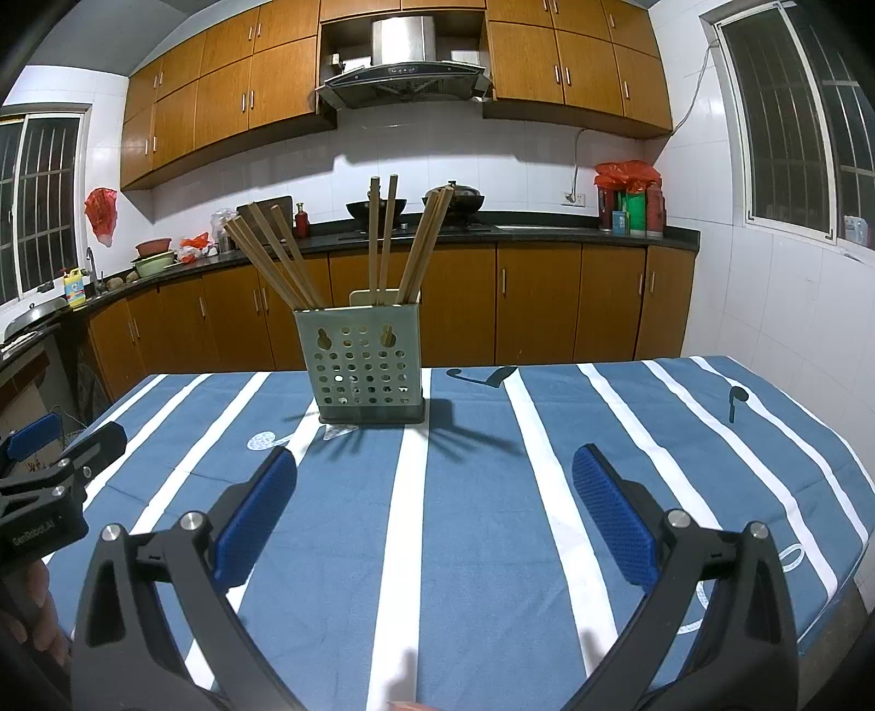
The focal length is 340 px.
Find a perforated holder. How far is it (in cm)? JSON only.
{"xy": [362, 361], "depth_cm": 36.4}
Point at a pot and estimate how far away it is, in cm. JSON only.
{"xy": [466, 200], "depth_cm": 154.4}
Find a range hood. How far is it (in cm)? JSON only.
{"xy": [405, 73], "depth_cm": 121.6}
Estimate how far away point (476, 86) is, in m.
1.404
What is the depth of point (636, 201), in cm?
162.8
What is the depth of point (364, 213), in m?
1.576
